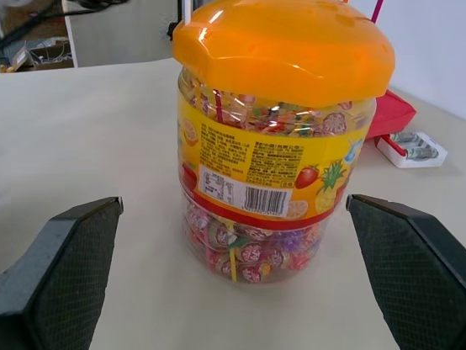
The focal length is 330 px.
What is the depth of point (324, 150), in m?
0.207
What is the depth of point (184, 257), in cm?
31.5
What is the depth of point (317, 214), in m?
0.249
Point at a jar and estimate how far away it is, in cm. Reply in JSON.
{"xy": [285, 71], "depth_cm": 17.5}
